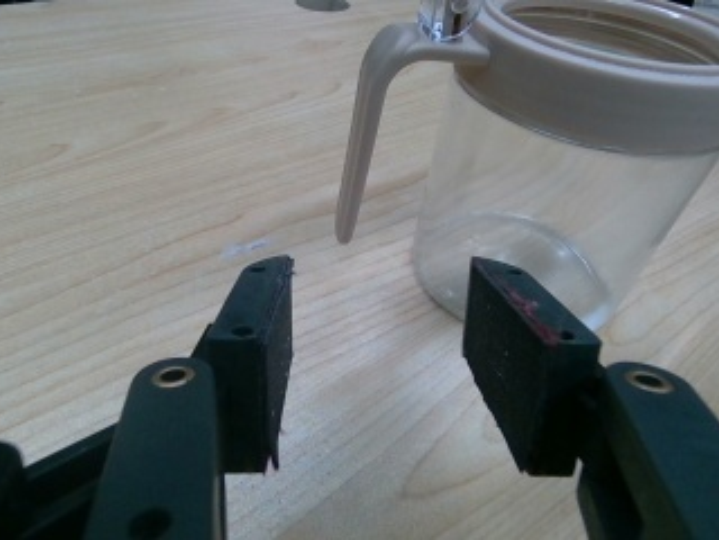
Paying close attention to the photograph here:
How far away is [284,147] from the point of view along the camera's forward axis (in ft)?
0.823

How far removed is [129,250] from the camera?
0.183m

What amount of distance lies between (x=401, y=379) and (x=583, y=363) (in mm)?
87

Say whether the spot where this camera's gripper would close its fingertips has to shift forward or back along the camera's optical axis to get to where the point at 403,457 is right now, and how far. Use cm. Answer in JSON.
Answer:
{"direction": "forward", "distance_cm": 2.3}

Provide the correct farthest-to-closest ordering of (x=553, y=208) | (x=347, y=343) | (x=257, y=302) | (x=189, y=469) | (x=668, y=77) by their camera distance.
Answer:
(x=347, y=343) > (x=553, y=208) > (x=668, y=77) > (x=257, y=302) > (x=189, y=469)

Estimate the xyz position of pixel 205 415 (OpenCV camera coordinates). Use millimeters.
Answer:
(-19, 18, 60)

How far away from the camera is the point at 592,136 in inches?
4.68

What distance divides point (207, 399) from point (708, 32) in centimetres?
16.6

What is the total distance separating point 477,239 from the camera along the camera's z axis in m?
0.154

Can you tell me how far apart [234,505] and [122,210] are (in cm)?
13.4

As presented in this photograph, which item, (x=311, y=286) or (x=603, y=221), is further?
(x=311, y=286)

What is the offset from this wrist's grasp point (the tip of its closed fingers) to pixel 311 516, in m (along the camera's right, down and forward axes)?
(-0.016, 0.055, 0.008)

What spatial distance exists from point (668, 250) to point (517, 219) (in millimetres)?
119

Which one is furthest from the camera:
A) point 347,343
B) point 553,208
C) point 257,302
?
point 347,343

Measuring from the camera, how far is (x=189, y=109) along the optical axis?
270 mm

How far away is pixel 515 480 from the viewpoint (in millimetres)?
136

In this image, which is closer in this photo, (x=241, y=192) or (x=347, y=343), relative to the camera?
(x=347, y=343)

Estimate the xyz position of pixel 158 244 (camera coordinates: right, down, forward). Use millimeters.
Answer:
(-79, -10, 188)

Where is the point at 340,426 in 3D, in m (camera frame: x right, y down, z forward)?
(-0.006, 0.045, 0.142)

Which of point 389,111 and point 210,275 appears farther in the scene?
point 389,111

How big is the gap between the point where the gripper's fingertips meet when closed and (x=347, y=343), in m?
0.053

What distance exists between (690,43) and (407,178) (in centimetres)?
12.1

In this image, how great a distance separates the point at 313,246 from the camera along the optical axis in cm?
19.7

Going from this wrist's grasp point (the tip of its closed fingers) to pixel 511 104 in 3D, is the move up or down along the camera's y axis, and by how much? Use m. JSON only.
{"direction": "up", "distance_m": 0.049}

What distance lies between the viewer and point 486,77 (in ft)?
0.417

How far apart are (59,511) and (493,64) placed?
0.126 meters

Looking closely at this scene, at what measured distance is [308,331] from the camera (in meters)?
0.165
